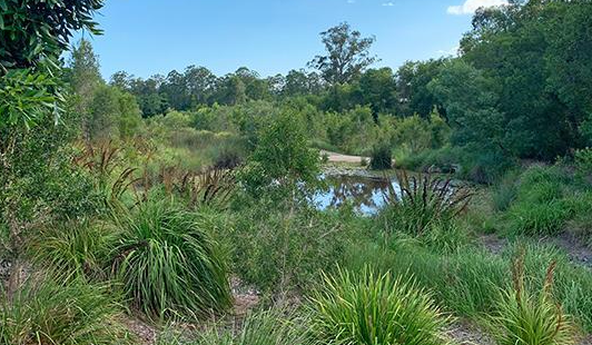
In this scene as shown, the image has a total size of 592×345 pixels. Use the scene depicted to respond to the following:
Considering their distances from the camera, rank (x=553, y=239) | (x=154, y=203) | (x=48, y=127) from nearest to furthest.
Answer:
(x=48, y=127) → (x=154, y=203) → (x=553, y=239)

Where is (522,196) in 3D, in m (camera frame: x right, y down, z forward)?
(4.86, 0.51, 11.27)

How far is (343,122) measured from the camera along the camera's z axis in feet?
99.4

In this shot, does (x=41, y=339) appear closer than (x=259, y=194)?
Yes

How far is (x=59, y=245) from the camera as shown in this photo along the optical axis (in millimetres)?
3994

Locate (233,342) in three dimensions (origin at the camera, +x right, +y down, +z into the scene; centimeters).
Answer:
(-32, 86, 263)

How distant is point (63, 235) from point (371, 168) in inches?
770

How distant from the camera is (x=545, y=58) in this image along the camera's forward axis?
476 inches

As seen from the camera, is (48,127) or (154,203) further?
(154,203)

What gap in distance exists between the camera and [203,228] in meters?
4.26

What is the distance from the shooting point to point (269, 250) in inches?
146

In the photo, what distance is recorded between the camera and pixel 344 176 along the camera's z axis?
19.8 meters

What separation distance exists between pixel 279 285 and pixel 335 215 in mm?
787

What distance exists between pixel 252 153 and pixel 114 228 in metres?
1.33

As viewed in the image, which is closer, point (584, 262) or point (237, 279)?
point (237, 279)

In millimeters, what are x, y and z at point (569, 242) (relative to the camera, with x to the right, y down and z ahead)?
(4546, 1157, 8775)

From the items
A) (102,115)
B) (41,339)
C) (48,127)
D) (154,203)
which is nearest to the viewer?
(41,339)

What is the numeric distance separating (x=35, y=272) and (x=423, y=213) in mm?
5090

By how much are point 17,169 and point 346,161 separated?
22.6 metres

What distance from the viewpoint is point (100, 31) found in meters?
2.77

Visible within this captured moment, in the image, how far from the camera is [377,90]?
37551mm

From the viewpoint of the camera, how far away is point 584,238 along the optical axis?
8.53 meters

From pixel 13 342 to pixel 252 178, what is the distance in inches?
74.1
